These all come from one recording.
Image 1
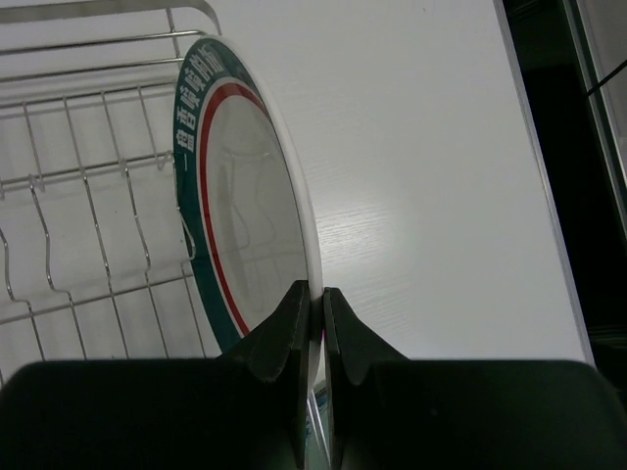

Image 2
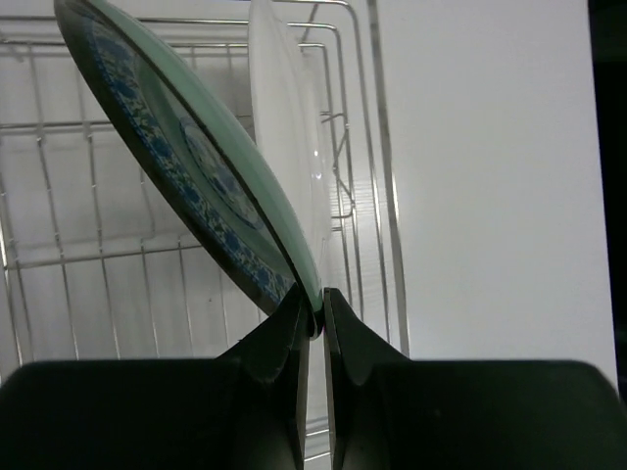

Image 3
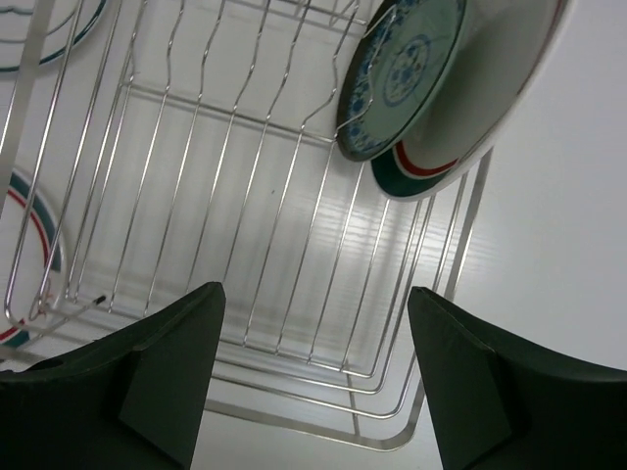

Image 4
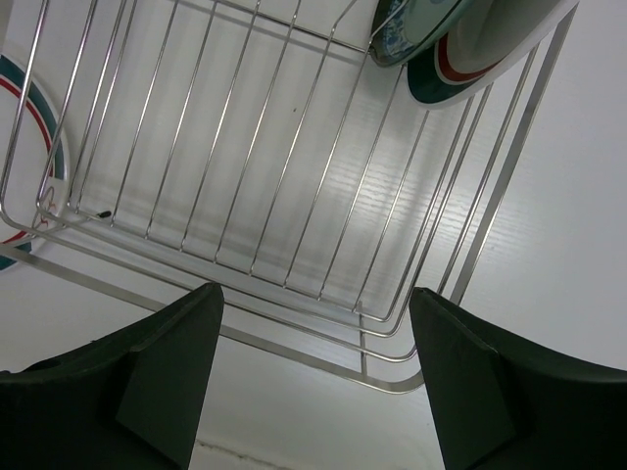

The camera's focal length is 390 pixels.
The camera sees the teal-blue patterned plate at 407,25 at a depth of 26 centimetres.
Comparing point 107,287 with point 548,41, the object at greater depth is point 548,41.
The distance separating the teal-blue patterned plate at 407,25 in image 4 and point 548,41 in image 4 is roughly 13 centimetres.
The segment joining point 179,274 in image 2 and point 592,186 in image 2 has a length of 49 centimetres.
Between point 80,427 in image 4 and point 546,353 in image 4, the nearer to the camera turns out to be point 80,427 in image 4.
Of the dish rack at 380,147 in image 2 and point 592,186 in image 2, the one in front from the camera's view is the dish rack at 380,147 in image 2.
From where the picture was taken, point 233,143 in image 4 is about 32 centimetres away.
